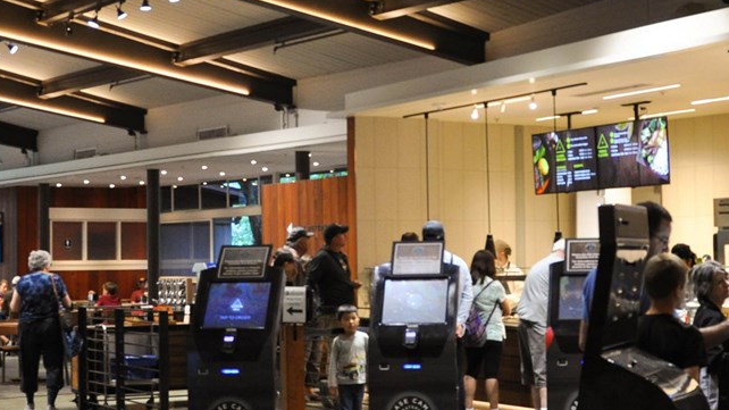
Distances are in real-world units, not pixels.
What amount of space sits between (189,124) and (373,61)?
483cm

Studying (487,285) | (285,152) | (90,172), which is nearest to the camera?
(487,285)

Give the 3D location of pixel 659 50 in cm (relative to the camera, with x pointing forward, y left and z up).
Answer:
(990, -241, 127)

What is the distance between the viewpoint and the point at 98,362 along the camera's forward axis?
12.3 meters

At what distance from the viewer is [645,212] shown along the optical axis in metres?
4.33

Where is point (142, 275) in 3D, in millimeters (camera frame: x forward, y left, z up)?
(26304, 4559, -1478)

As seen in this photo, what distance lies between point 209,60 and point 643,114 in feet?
18.9

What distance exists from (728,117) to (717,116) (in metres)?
0.18

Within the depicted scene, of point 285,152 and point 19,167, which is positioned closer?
point 285,152

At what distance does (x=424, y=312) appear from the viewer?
6603 millimetres

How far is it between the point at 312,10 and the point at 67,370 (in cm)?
528

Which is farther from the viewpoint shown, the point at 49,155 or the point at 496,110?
the point at 49,155

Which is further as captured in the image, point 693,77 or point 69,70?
point 69,70

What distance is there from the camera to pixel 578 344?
20.6 feet

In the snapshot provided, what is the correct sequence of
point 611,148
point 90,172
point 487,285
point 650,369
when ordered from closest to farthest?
point 650,369
point 487,285
point 611,148
point 90,172

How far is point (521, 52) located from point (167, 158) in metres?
7.78

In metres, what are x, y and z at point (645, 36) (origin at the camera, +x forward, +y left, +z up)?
(10.05, -2.33, 1.40)

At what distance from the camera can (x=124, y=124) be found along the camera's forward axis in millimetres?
20124

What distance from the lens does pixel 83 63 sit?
1783cm

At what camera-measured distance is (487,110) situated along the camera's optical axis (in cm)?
1361

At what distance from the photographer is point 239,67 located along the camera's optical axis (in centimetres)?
1653

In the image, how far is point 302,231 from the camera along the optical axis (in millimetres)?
9768

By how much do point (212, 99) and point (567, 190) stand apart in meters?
7.12
